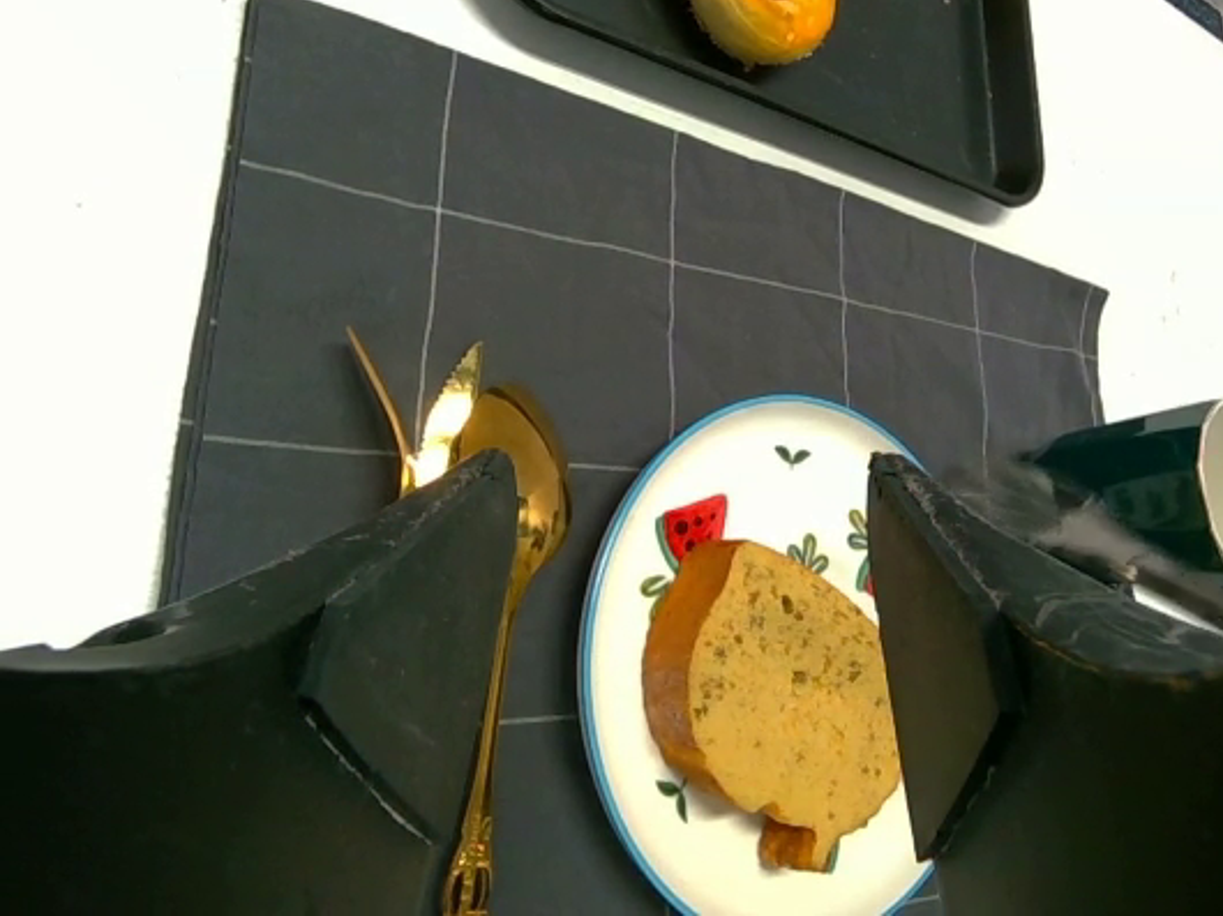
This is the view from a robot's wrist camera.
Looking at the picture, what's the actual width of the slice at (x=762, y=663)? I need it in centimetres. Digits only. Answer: 11.6
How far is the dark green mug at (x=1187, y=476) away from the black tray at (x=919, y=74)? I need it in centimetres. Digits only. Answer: 26.3
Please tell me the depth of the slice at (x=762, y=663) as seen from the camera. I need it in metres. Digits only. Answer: 0.327
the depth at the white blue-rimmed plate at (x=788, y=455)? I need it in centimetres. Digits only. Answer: 38.3
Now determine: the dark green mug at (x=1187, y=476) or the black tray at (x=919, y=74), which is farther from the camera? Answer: black tray
